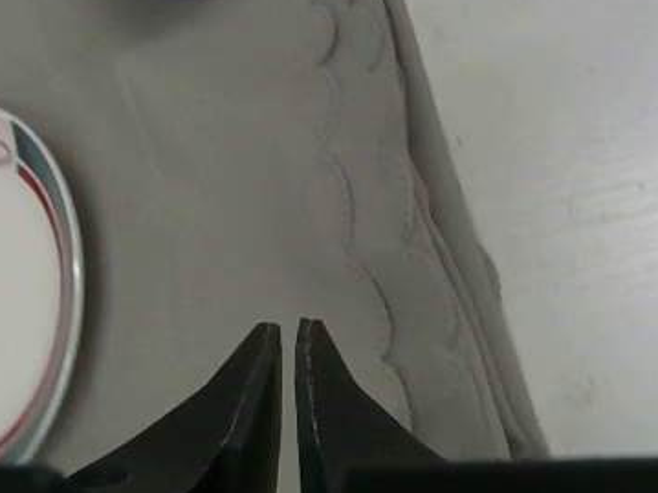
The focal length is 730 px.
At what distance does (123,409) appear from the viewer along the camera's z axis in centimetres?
30.8

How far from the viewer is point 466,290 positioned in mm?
235

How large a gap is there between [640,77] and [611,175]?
0.108 feet

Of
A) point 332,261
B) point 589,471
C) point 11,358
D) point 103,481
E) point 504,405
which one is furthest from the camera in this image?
point 11,358

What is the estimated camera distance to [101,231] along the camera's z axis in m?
0.32

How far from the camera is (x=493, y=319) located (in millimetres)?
240

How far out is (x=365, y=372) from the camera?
24.8 centimetres

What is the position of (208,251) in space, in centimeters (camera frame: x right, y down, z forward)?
(-4.9, 0.2, 29.5)

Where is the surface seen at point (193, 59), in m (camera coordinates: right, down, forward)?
(-0.058, -0.080, 0.310)

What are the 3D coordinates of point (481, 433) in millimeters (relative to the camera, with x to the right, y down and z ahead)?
(47, 57, 223)

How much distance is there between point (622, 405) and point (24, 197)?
278 millimetres

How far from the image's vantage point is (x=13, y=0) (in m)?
0.36

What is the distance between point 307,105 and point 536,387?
0.13m

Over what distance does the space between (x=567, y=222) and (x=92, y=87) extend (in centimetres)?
22.2

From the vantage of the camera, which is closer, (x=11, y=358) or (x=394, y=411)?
(x=394, y=411)

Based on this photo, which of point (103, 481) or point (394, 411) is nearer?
point (103, 481)

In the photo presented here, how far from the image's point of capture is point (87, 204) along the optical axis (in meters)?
0.33

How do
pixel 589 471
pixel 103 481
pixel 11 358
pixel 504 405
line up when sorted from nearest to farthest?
pixel 589 471 → pixel 103 481 → pixel 504 405 → pixel 11 358

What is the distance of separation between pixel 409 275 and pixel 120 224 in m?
0.15

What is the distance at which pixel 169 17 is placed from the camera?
0.32m

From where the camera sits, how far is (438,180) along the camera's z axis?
256mm

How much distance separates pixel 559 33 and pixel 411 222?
0.09m

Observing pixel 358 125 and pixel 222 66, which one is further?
pixel 222 66
